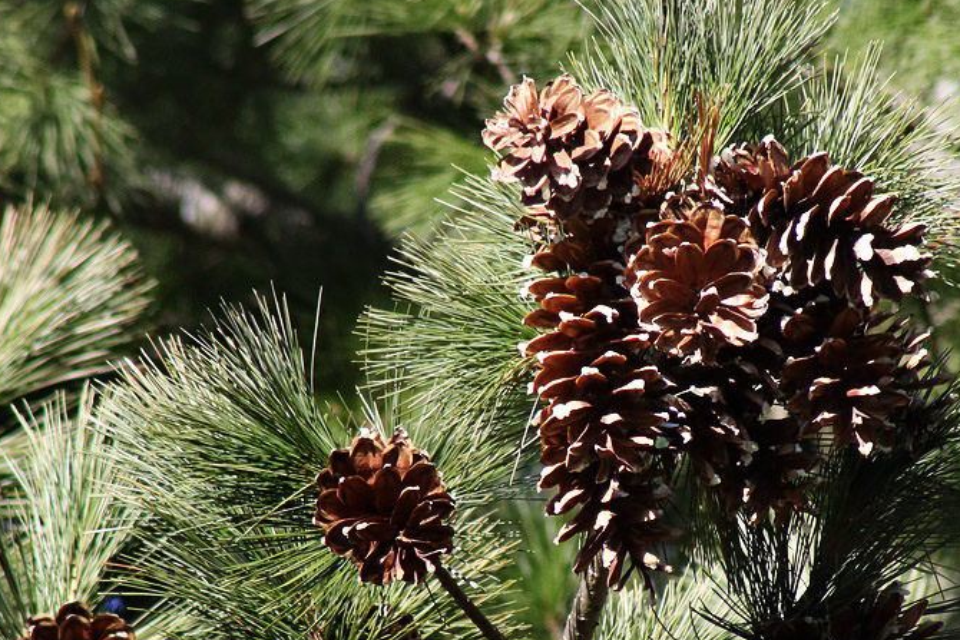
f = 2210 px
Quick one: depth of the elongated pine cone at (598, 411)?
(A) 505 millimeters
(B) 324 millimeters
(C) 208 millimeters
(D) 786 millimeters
(D) 786 millimeters
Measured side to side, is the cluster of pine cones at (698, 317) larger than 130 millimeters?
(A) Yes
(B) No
(A) Yes
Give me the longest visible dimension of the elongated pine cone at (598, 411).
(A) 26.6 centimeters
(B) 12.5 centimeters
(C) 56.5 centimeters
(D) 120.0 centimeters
(B) 12.5 centimeters
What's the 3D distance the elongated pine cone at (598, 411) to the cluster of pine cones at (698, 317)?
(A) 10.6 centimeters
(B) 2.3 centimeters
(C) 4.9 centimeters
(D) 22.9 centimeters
(C) 4.9 centimeters
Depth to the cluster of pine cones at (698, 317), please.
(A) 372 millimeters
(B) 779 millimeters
(B) 779 millimeters
